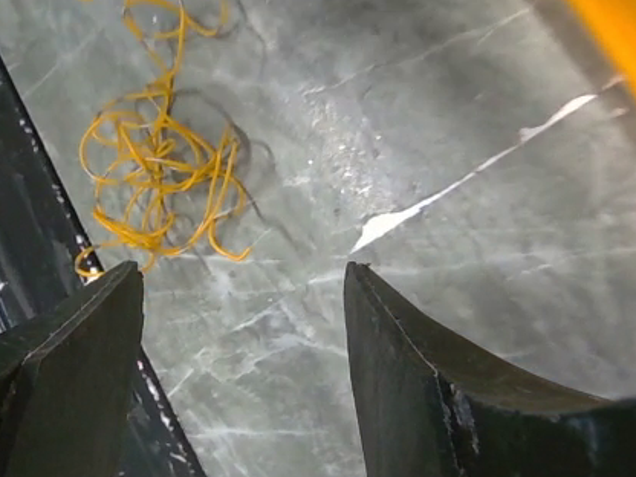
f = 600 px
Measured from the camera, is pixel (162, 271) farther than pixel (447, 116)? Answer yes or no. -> Yes.
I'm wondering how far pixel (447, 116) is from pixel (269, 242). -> 7.8 centimetres.
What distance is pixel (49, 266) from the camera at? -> 26.7 centimetres.
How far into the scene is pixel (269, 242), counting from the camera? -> 22.5 centimetres.
